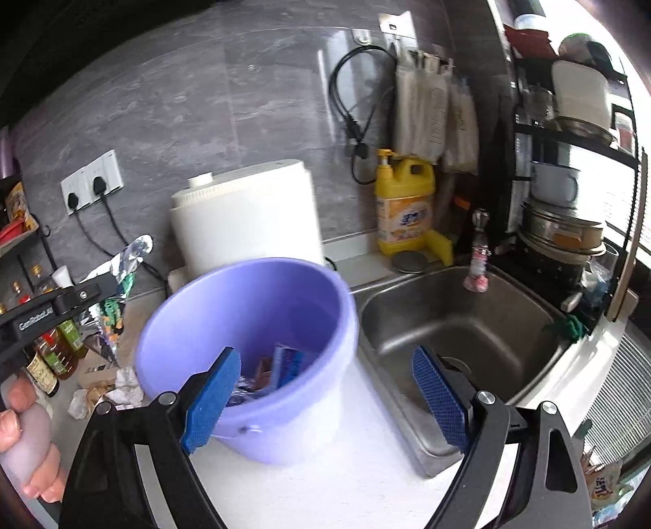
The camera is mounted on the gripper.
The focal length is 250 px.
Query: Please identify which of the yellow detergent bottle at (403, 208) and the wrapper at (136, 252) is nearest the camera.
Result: wrapper
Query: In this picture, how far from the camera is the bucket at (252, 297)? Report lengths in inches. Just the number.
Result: 11.3
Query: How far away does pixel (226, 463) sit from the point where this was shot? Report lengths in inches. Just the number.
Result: 8.6
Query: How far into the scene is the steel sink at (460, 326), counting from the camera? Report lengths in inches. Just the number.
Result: 21.6
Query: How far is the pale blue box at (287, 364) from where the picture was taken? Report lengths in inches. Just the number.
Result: 9.0
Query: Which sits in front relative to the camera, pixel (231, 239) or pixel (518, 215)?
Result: pixel (231, 239)
